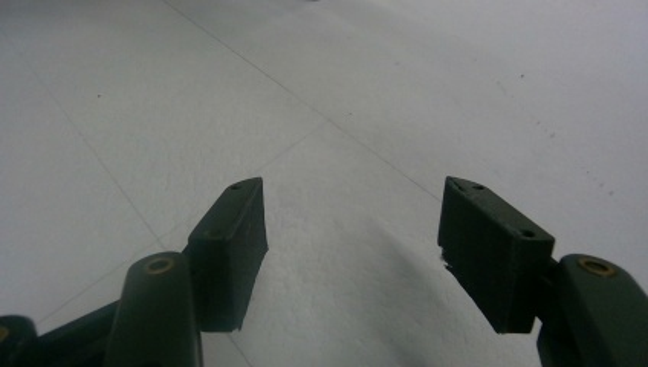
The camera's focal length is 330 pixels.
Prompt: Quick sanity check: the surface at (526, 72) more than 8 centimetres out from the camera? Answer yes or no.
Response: yes

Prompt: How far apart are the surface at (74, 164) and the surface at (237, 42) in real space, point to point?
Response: Roughly 11.3 centimetres in a straight line.

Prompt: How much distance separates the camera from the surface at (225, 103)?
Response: It's about 17.2 centimetres away.

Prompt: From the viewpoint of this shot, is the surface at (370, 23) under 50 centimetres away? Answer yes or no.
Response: yes

